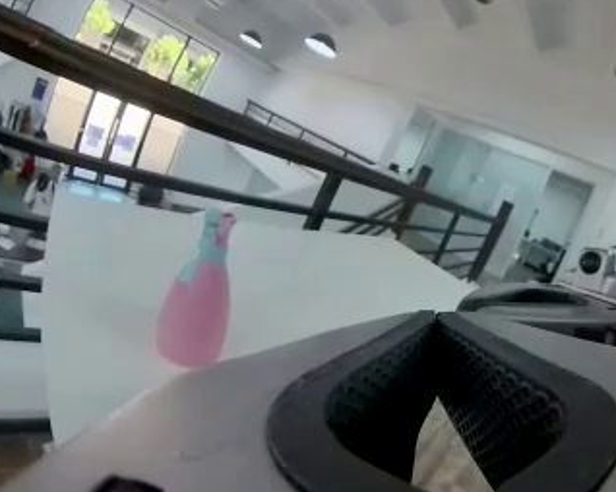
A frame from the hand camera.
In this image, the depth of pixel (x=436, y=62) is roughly 153.9 in.
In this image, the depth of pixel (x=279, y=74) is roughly 271.3 in.
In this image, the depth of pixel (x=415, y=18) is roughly 162.4 in.
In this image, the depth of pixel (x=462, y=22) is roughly 132.3 in.
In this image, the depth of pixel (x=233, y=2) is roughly 215.7 in.
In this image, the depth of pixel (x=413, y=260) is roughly 50.4 in.
